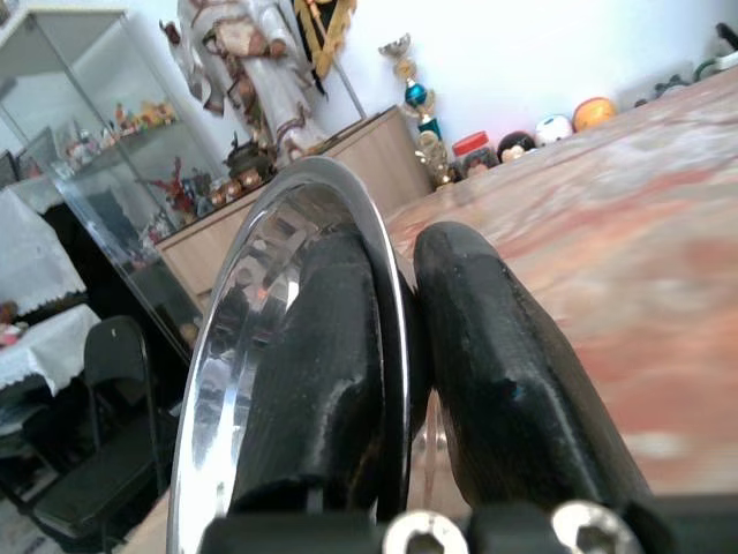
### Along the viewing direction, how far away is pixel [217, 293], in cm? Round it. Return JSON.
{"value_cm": 19}

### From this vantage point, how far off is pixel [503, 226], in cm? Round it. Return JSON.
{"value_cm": 63}

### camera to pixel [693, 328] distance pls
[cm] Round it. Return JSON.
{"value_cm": 29}

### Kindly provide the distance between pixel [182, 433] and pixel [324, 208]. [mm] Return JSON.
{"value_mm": 121}

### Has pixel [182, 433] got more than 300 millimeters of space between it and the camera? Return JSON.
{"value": false}

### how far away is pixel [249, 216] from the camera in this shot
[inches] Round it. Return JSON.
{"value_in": 7}

